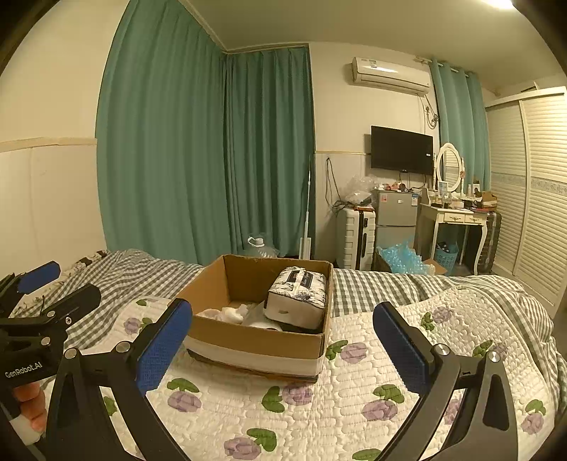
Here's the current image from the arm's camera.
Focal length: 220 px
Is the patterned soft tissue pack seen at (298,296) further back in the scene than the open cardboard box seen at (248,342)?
Yes

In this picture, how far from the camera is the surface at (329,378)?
The surface at (329,378) sits about 26.9 cm away.

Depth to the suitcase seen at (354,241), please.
Roughly 177.3 cm from the viewpoint.

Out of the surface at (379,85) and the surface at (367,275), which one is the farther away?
Probably the surface at (379,85).

